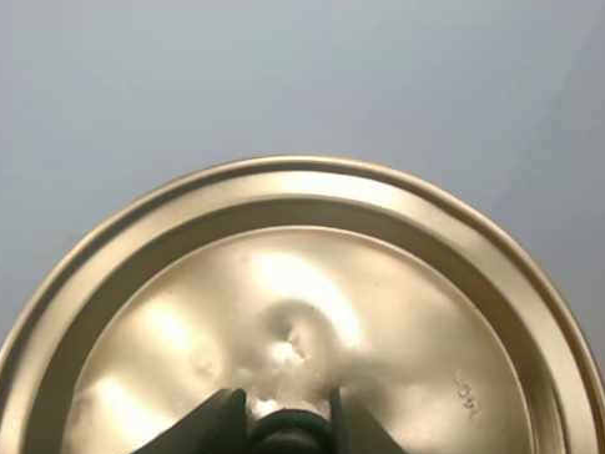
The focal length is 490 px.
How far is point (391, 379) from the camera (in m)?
0.137
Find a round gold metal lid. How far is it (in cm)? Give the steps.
Position in the image: (286, 277)
Endpoints: (18, 322), (601, 388)
Apparent size = √((601 - 18)² + (388 - 322)²) = 587 px
Physical size ≈ 15.9 cm
Distance from the camera = focal length × physical size / apparent size = 490 × 15.9 / 587 = 13.3 cm
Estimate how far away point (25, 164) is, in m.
0.359
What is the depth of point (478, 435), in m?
0.135
